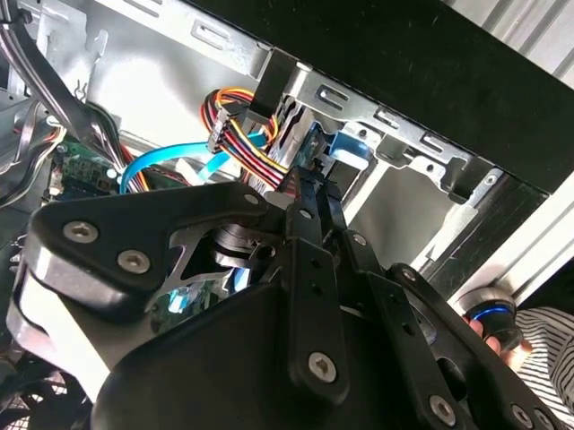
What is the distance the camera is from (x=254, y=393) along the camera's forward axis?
6.2 centimetres

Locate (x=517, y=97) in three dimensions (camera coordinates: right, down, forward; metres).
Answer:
(0.084, -0.042, 0.127)

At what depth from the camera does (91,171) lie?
0.301m

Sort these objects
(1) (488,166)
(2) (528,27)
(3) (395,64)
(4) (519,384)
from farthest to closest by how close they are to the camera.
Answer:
1. (2) (528,27)
2. (1) (488,166)
3. (3) (395,64)
4. (4) (519,384)

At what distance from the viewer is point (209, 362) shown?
0.063 meters

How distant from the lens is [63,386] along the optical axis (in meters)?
0.351

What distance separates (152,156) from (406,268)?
0.133m

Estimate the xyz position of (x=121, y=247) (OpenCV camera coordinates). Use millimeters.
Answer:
(-33, 7, 72)

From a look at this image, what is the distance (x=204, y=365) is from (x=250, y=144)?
0.362 feet

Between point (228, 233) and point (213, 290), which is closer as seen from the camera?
point (228, 233)

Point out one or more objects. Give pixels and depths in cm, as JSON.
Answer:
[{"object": "blue carrier", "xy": [336, 149], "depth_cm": 14.7}, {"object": "striped sleeve", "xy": [542, 337], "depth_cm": 69.1}]

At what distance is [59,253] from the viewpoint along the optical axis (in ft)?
0.211

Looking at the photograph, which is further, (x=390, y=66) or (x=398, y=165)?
(x=398, y=165)

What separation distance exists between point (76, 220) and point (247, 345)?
4.3 centimetres

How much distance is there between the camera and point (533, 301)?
71.4cm

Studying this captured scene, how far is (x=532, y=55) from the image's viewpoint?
286 mm

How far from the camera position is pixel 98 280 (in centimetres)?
6.5
